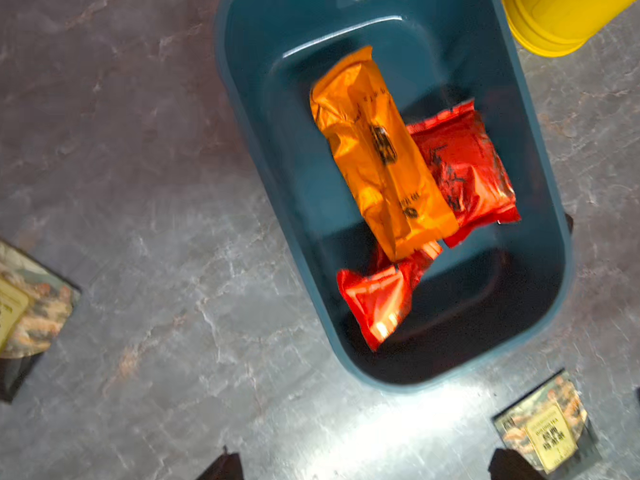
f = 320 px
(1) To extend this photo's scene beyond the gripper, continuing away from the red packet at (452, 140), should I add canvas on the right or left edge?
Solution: left
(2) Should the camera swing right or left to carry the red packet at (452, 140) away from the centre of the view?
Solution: left
